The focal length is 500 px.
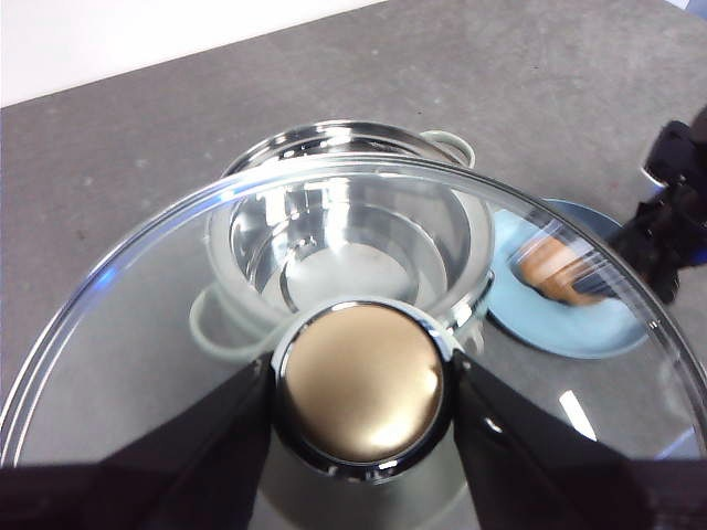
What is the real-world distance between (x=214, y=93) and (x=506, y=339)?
52.9 centimetres

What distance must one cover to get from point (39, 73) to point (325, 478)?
2.570 feet

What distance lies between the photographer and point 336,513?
0.119 m

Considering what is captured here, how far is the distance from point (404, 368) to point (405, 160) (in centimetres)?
11.1

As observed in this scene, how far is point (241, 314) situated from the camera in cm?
38.1

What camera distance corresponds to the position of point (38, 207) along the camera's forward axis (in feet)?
1.935

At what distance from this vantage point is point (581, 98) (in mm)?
744

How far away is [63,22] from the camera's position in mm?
660

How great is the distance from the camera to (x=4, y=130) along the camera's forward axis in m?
0.667

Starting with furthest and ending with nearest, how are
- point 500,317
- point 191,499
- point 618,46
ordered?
point 618,46, point 500,317, point 191,499

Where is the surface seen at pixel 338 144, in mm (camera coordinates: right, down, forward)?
(-23, -118, 487)

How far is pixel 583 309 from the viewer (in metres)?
0.518

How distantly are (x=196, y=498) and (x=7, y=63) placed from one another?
786mm

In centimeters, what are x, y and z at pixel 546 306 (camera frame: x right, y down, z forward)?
(19.1, 4.2, 52.0)

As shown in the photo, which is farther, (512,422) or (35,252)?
(35,252)

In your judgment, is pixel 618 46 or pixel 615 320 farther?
pixel 618 46

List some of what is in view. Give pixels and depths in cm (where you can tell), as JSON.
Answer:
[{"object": "clear glass lid", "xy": [167, 332]}, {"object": "open steamer", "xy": [333, 135], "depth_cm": 48.4}]

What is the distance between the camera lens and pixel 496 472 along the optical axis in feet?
0.308
